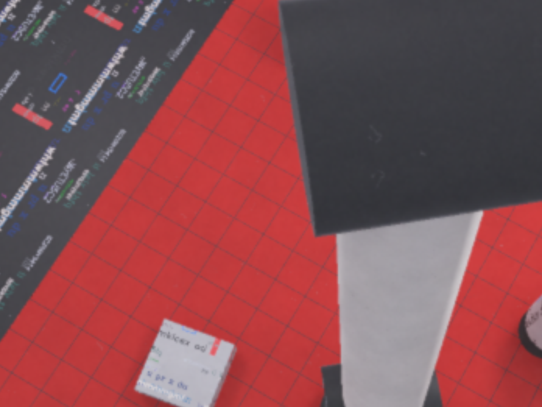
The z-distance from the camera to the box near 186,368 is 921 millimetres.
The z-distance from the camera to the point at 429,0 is 308 millimetres.
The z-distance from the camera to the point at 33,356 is 963 millimetres.
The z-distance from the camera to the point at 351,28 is 302 millimetres.
